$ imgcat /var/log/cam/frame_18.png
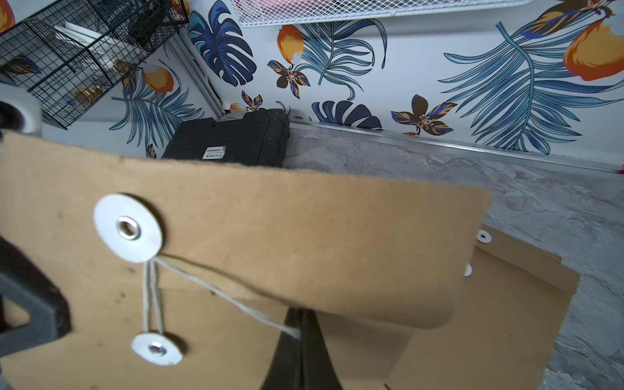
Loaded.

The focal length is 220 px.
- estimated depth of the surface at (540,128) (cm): 42.2
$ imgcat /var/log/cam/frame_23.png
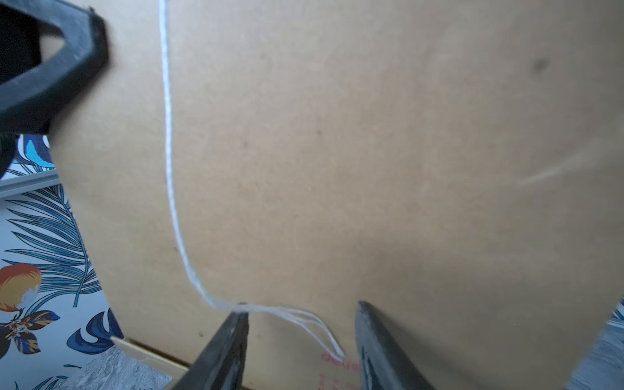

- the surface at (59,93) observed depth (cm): 9.7
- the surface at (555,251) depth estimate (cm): 6.8
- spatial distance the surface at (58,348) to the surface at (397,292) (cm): 77.9
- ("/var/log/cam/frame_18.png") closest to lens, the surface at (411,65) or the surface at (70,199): surface at (70,199)
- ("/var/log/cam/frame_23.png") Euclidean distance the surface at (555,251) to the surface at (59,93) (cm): 19.8
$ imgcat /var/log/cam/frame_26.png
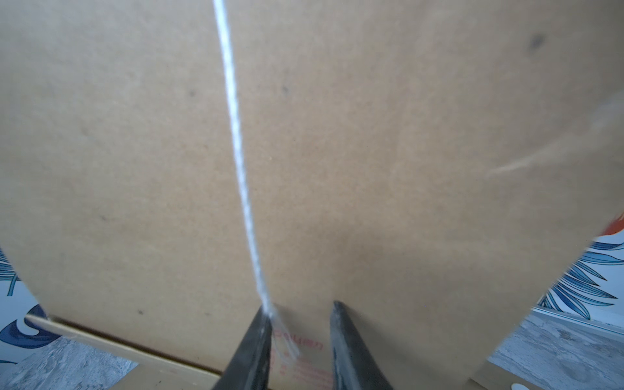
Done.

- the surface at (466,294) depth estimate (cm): 7.6
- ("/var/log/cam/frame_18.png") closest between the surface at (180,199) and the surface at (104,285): surface at (180,199)
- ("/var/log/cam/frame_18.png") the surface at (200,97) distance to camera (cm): 77.5
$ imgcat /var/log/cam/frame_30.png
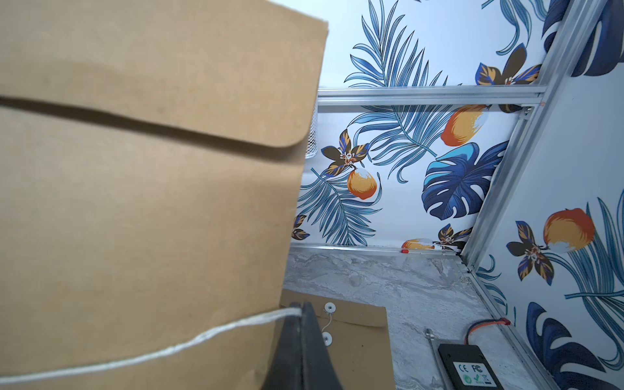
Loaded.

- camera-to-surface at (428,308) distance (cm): 48.7
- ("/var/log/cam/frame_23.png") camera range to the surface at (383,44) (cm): 6.4
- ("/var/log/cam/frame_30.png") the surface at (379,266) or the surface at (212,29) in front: surface at (212,29)
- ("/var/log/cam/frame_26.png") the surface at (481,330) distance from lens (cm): 8.2
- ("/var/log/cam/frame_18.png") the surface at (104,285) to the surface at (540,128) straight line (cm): 65.7
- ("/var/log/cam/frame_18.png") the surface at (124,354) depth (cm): 11.3
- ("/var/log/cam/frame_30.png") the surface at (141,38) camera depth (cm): 6.4
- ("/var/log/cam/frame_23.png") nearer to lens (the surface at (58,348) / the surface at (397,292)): surface at (397,292)
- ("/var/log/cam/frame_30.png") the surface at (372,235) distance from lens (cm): 65.8
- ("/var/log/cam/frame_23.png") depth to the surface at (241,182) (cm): 9.6
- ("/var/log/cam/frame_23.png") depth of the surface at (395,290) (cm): 9.0
